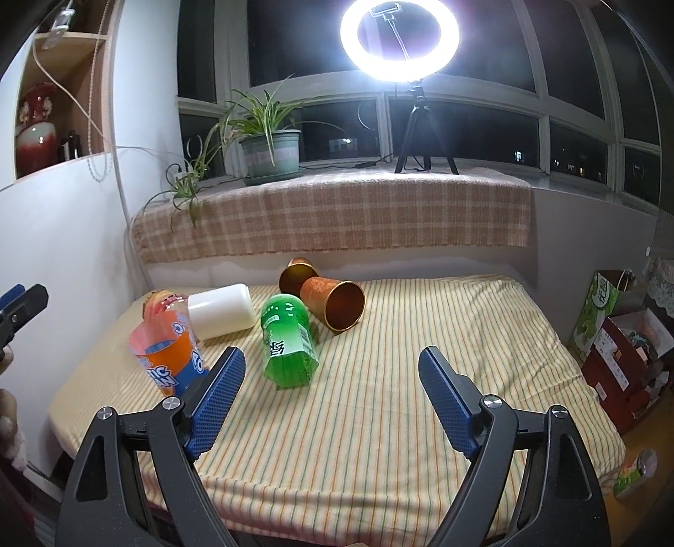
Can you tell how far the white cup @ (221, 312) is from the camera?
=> 344 mm
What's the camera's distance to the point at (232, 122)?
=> 445 mm
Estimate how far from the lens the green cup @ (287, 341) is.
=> 270 mm
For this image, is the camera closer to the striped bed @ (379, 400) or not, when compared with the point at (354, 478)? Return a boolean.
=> False
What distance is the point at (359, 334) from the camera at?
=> 353 mm
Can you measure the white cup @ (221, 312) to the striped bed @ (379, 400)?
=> 242 mm
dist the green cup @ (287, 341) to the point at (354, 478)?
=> 157 mm
